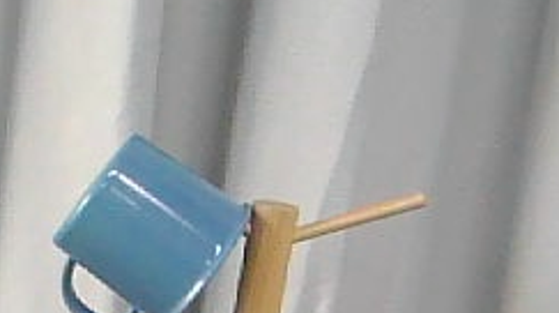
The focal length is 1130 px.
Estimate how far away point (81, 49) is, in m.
0.668
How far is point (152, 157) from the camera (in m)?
0.515
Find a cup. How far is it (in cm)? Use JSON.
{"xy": [152, 228], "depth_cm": 49.9}
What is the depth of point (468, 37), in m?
0.648
